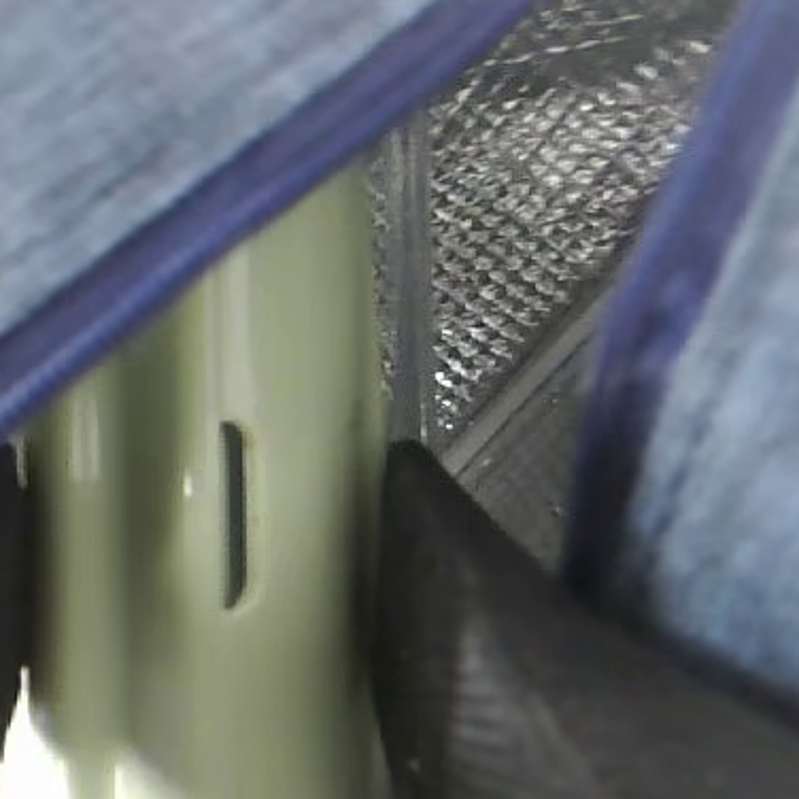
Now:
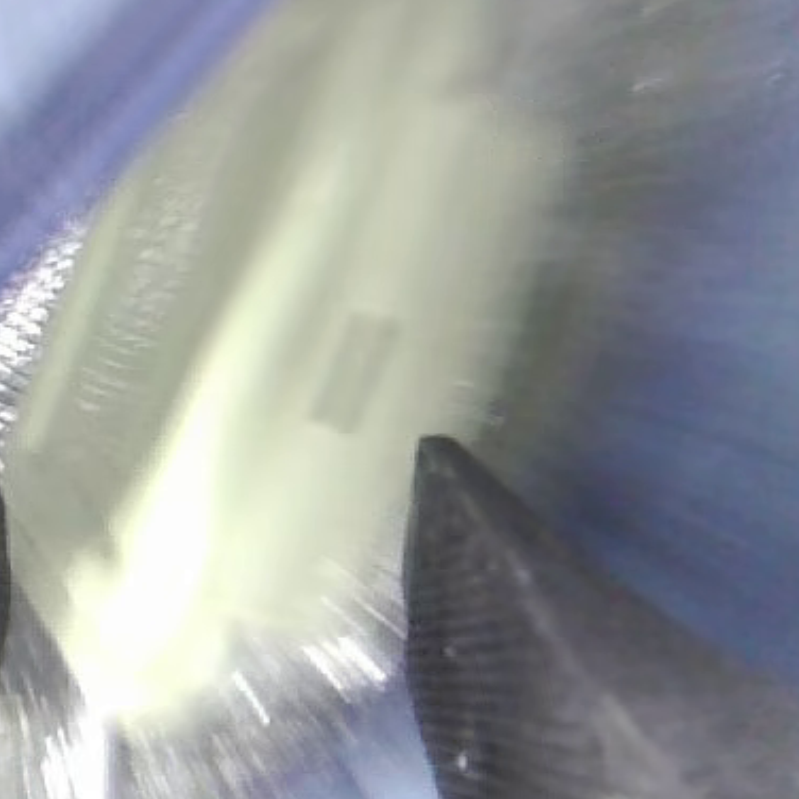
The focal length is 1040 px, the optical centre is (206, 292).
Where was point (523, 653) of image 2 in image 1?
on the gripper
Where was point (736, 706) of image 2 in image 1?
on the gripper
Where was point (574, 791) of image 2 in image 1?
on the gripper
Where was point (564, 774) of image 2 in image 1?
on the gripper
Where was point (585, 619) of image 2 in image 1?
on the gripper
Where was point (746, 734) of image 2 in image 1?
on the gripper
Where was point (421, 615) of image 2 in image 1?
on the gripper
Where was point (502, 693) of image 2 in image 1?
on the gripper
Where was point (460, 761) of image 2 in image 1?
on the gripper
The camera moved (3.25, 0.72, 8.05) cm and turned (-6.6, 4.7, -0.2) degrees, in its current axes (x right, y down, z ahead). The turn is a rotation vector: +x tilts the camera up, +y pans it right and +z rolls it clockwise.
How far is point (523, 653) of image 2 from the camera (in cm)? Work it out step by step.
In image 1: it moves with the camera, so can't triangulate
Depth by eye ≈ 8.1 cm
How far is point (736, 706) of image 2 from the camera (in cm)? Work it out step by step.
In image 1: it moves with the camera, so can't triangulate
Depth by eye ≈ 7.0 cm
